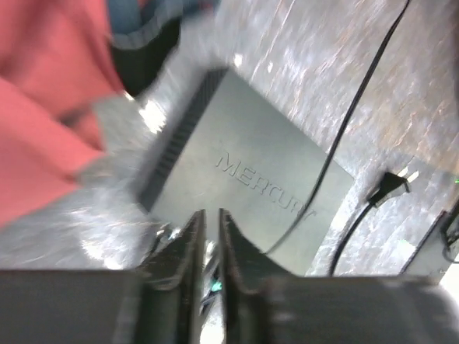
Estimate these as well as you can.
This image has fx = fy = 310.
By how much should the gripper move forward to bring its tips level with the red garment at pixel (36, 64)? Use mm.
Around 39 mm.

Relative to my fingertips, how far to the side is the red garment at pixel (36, 64)? Use mm.
Left by 74 mm.

Where does the plug at pixel (394, 185) sit laterally compared with the fingertips? Use mm.
Right by 193 mm.

Give the along-axis distance from the fingertip plane to the plug at pixel (394, 185). Use mm.
Around 119 mm.

